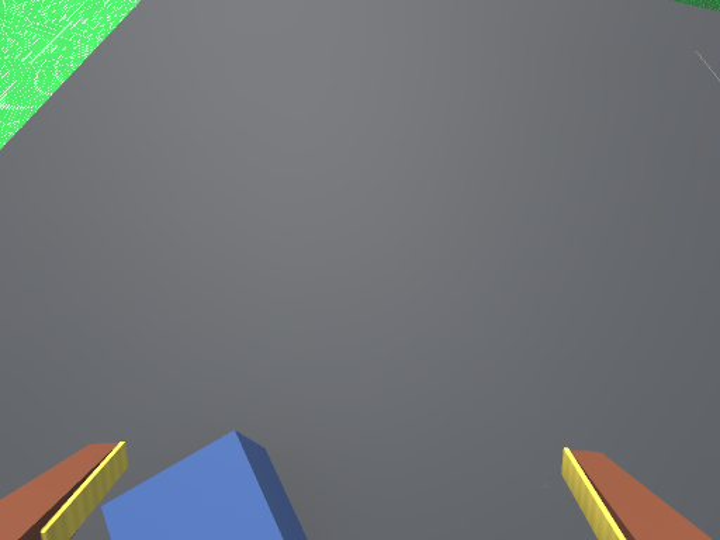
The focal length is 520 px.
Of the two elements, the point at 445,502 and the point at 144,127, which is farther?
the point at 144,127

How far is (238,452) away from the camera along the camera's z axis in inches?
6.33

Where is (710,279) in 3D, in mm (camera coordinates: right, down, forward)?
(153, 4, 225)

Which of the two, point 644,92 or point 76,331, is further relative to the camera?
point 644,92

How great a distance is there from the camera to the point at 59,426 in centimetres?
21.2

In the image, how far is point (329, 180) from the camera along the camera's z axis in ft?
0.849

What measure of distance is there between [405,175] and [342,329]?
0.086 metres

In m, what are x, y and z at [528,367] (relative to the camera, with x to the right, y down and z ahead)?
(0.069, 0.040, 0.212)

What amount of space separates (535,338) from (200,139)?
0.640 feet

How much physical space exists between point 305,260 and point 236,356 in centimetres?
5.3

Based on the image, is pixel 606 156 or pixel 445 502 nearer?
pixel 445 502

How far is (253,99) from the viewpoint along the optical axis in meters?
0.286

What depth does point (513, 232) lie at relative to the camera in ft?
0.788

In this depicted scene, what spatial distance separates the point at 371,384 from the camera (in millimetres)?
212

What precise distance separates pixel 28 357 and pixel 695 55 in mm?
368

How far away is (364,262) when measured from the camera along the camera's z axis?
237 millimetres

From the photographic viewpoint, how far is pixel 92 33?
1434 mm
